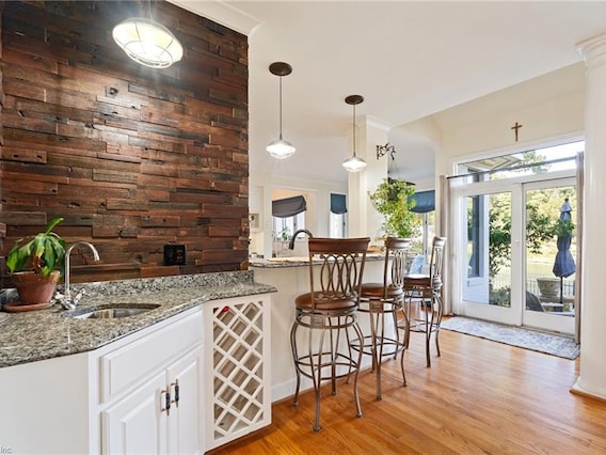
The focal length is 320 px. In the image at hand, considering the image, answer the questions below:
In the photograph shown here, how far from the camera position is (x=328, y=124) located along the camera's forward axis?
422 cm

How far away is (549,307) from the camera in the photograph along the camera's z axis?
3894mm

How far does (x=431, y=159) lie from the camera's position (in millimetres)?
6212

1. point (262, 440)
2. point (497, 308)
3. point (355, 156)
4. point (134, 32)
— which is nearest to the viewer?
point (134, 32)

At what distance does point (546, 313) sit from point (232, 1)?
475 centimetres

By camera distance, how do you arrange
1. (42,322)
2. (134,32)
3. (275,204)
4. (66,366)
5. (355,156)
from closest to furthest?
(66,366), (42,322), (134,32), (355,156), (275,204)

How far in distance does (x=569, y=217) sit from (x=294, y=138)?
3.78 m

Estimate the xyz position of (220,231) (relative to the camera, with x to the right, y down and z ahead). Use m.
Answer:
(-0.58, 0.03, 2.25)

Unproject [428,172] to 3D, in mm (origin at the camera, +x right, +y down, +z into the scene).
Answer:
(2909, -1274, 7237)

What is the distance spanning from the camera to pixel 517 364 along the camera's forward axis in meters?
2.93

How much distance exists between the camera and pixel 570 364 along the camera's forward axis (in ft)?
9.48

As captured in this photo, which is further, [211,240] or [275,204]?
[275,204]

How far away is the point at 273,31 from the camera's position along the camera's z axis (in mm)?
2362

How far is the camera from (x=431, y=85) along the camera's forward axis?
3.12m

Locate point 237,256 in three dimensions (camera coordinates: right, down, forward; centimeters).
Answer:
(-47, 21, 231)

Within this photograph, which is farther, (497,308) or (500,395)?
(497,308)

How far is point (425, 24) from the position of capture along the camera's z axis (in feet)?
7.36

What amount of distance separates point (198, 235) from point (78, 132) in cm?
86

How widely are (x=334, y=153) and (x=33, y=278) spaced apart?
15.7ft

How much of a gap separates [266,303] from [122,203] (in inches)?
41.0

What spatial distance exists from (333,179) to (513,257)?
4757 millimetres

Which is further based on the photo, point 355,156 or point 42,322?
point 355,156

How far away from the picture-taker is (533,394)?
2380 millimetres
